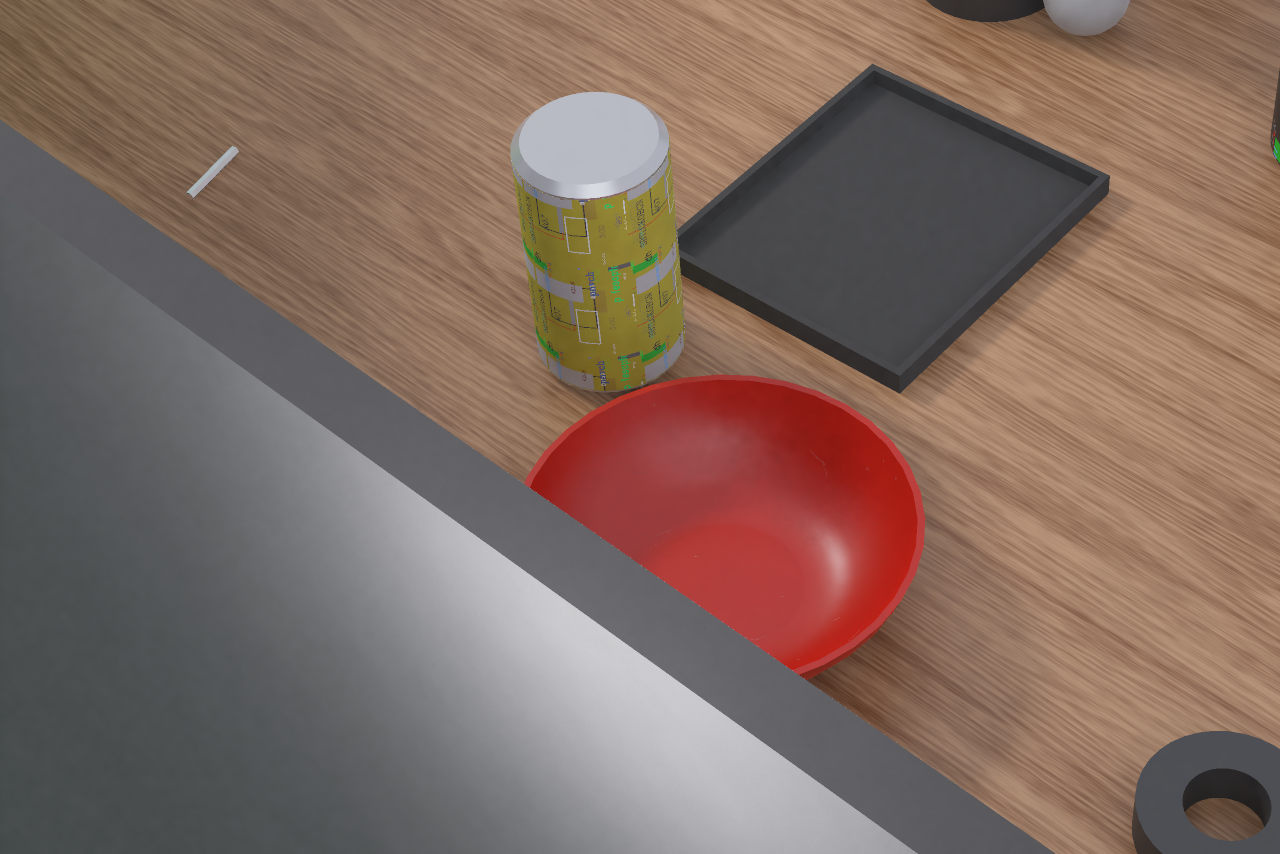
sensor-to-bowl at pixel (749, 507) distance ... 109.2 cm
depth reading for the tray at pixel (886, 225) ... 120.5 cm
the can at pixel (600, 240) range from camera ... 107.7 cm
